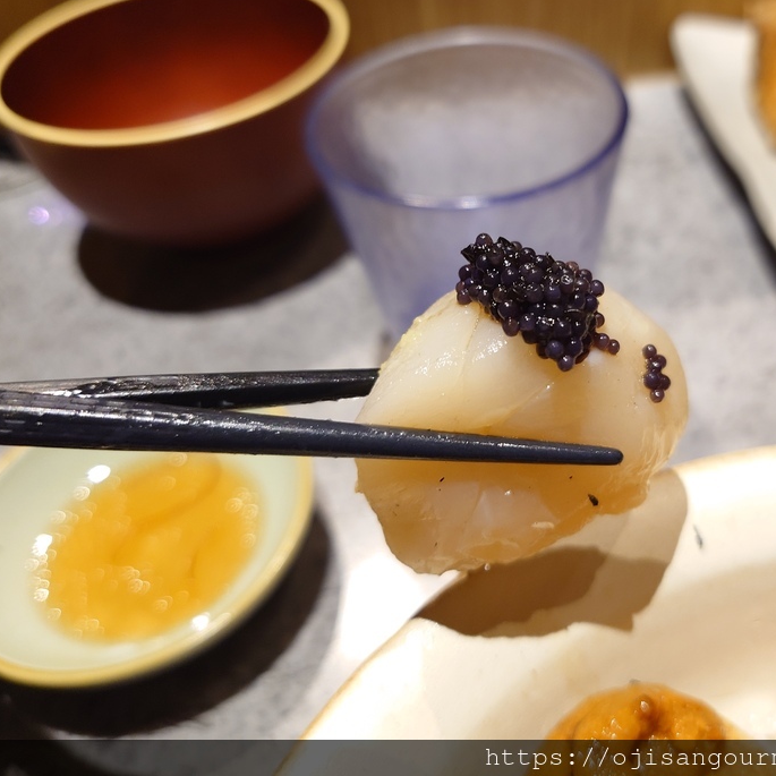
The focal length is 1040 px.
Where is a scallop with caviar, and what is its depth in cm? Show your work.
Position in the image: (521, 398)
Opposite edges: (393, 551), (621, 298)
Apparent span = √((621 − 393)² + (551 − 298)²) = 341 px
Real span ≈ 5.9 cm
Depth = focal length × real span ÷ apparent span = 1040 × 5.9 ÷ 341 = 18.0 cm
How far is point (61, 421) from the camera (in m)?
0.16
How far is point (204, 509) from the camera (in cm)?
24.6
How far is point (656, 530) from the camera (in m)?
0.20
